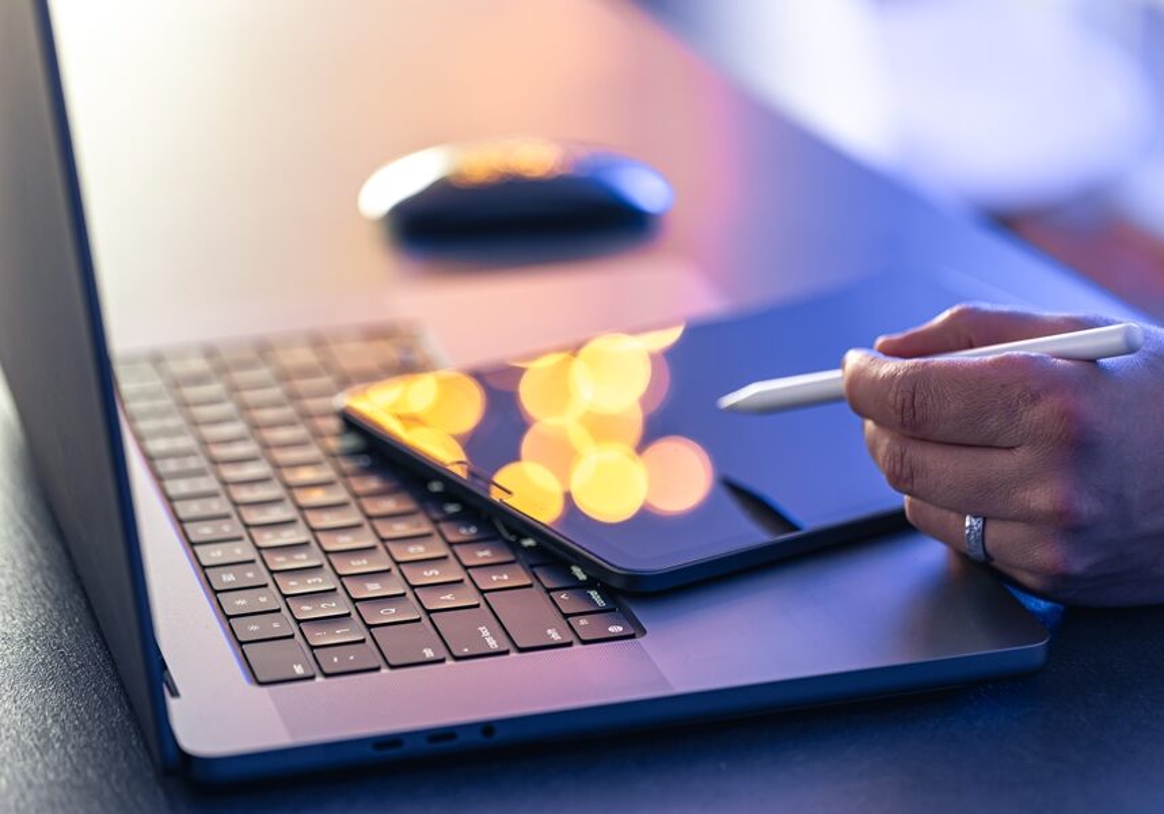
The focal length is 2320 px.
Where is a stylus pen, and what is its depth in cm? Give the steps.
Position in the image: (835, 380)
Endpoints: (721, 404), (1140, 331)
Size in pixels = √((1140 − 721)² + (404 − 331)²) = 425 px
Actual size ≈ 12.0 cm
Distance = focal length × actual size ÷ size in pixels = 2320 × 12.0 ÷ 425 = 65.5 cm
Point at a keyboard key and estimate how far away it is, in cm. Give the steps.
Position in the image: (529, 619)
Endpoints: (491, 593), (569, 645)
Size in pixels = √((569 − 491)² + (645 − 593)²) = 94 px
Actual size ≈ 2.4 cm
Distance = focal length × actual size ÷ size in pixels = 2320 × 2.4 ÷ 94 = 59.2 cm
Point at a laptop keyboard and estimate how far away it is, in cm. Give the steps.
Position in the image: (339, 517)
Endpoints: (115, 366), (612, 639)
Size in pixels = √((612 − 115)² + (639 − 366)²) = 567 px
Actual size ≈ 15.5 cm
Distance = focal length × actual size ÷ size in pixels = 2320 × 15.5 ÷ 567 = 63.4 cm
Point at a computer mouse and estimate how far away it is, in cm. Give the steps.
Position in the image: (513, 193)
Endpoints: (358, 198), (670, 187)
Size in pixels = √((670 − 358)² + (198 − 187)²) = 312 px
Actual size ≈ 11.9 cm
Distance = focal length × actual size ÷ size in pixels = 2320 × 11.9 ÷ 312 = 88.5 cm
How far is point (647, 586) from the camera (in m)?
0.602
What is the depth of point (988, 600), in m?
0.606
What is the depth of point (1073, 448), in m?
0.605
